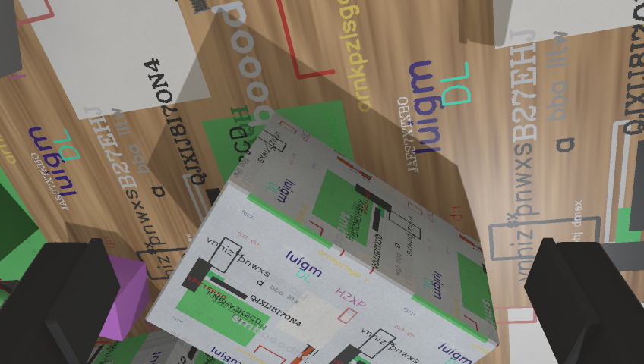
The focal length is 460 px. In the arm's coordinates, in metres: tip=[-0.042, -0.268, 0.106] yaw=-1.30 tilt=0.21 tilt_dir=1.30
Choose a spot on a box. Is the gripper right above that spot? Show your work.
Box: pixel (325, 268)
Where the gripper would land: (356, 136)
Gap right in the image ~ -0.002 m
Gap up in the image ~ -0.020 m
Image right, in the arm's axes = (cos(yaw), sin(yaw)) = (cos(-1.30), sin(-1.30)) = (0.267, -0.964)
Image up, in the arm's axes = (-sin(yaw), cos(yaw)) = (0.964, 0.267)
Move = gap right * image right + gap up * image up = -0.002 * (0.267, -0.964) + (-0.020) * (0.964, 0.267) = (-0.020, -0.003) m
Target = tip + move = (-0.042, -0.268) + (-0.020, -0.003) = (-0.062, -0.271) m
Distance to move = sqrt((-0.020)**2 + (-0.003)**2) = 0.02022 m
Lined up (within 0.02 m)? 0.02022 >= 0.02, so no
